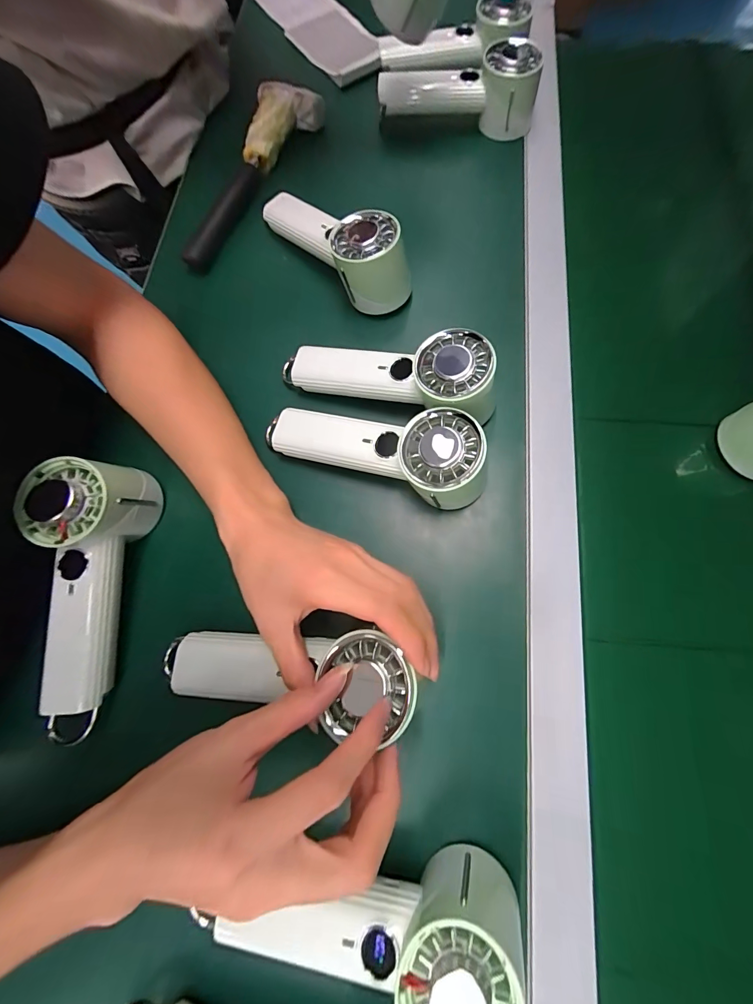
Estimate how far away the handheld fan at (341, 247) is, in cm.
35.0
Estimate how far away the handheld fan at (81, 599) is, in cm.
26.3
